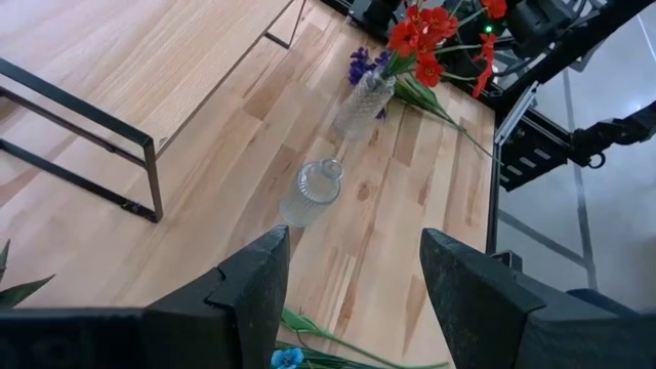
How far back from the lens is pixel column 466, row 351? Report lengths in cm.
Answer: 7.8
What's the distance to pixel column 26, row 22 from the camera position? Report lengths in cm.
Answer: 29.2
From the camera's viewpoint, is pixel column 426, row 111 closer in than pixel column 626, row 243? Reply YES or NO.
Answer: YES
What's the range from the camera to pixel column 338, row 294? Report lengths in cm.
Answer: 45.3
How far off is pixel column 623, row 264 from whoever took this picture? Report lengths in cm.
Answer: 211.3
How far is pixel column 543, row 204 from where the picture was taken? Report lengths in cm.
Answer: 206.5
